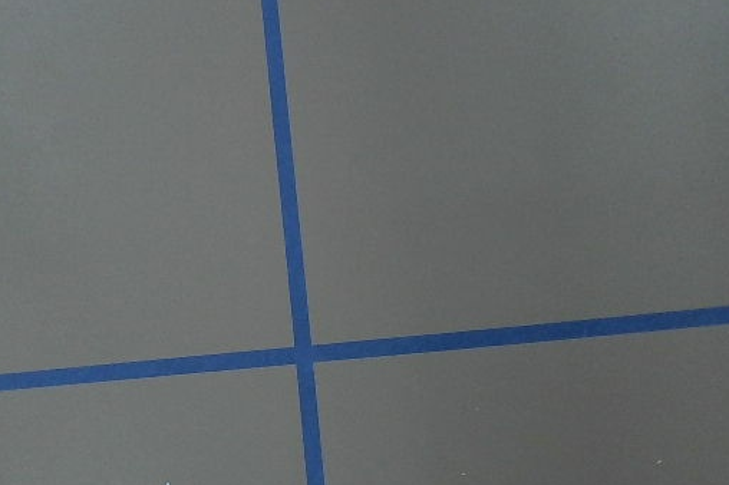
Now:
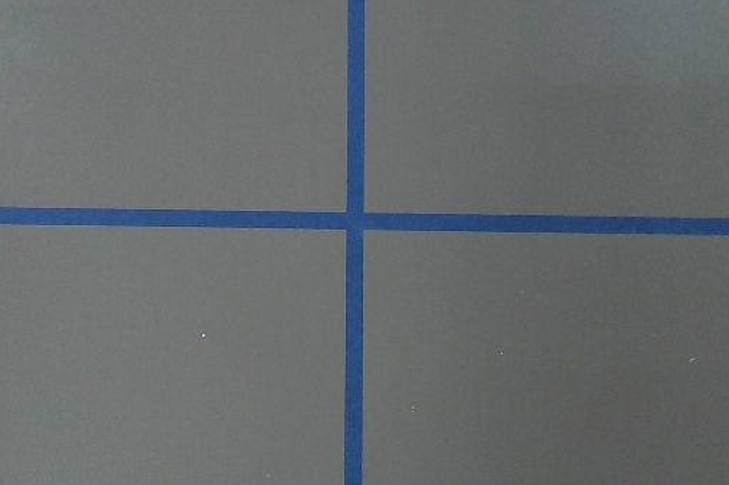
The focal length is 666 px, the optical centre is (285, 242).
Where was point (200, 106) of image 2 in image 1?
[143, 259]
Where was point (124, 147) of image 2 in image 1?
[75, 306]
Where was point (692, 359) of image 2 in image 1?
[657, 461]
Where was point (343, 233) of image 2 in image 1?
[294, 368]
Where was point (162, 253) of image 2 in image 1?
[121, 406]
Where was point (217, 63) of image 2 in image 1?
[155, 216]
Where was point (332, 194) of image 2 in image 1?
[279, 330]
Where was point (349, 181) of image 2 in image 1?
[293, 316]
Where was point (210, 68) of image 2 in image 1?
[149, 221]
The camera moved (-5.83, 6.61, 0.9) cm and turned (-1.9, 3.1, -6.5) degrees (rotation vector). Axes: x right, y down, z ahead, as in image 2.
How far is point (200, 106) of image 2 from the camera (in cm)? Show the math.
Same point in image 1: (143, 259)
Lens distortion: small
Without the rotation = (143, 259) rotated by (1.9, -3.1, 6.5) degrees = (105, 219)
Shift in y = 219 - 106 = 113 px
Pixels from centre = 219 - 242 = -23 px
Depth = (focal length * move down - pixels from centre * move ahead) / shift = (666 * 6.61 - (-23) * 0.9) / 113 = (4402.26 - (-20.7)) / 113 = 4422.96 / 113 = 39.1 cm
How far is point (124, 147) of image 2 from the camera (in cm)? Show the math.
Same point in image 1: (75, 306)
Lens distortion: small
Without the rotation = (75, 306) rotated by (1.9, -3.1, 6.5) degrees = (30, 258)
Shift in y = 258 - 147 = 111 px
Pixels from centre = 258 - 242 = 16 px
Depth = (focal length * move down - pixels from centre * move ahead) / shift = (666 * 6.61 - 16 * 0.9) / 111 = (4402.26 - 14.4) / 111 = 4387.86 / 111 = 39.5 cm
